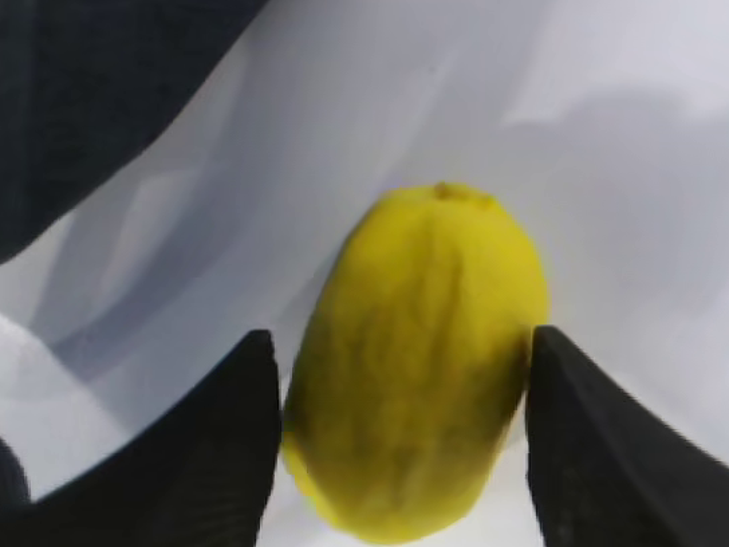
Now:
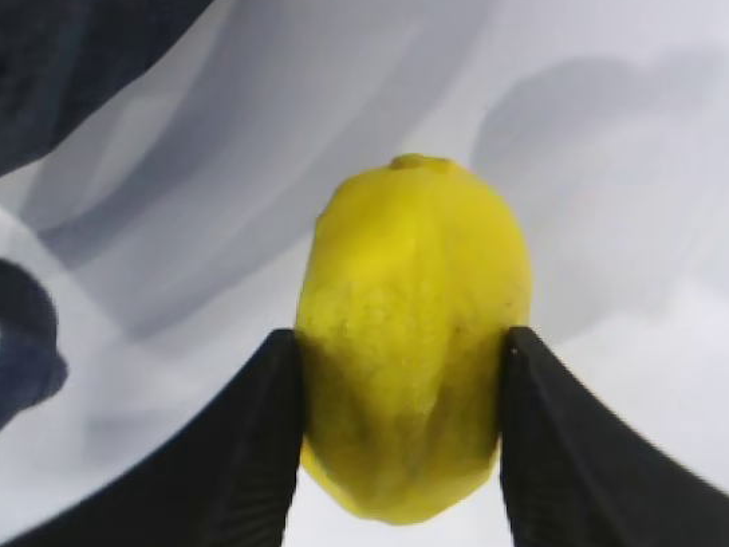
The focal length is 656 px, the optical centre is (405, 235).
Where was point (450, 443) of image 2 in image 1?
moved
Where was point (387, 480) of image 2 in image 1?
moved
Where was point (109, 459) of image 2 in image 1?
out of view
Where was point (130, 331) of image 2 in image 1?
hidden
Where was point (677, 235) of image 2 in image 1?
out of view
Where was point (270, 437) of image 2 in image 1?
on the gripper
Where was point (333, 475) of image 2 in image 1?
moved
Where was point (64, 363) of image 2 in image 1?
hidden
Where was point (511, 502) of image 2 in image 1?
on the gripper
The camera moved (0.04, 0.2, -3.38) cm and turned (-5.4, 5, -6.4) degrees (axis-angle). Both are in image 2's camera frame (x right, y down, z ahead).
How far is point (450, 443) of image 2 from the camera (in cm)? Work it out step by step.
Same point in image 1: it moved, so can't triangulate
Depth by eye ~ 10.7 cm
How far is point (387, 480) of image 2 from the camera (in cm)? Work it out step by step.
Same point in image 1: it moved, so can't triangulate
Depth by eye ~ 10.7 cm
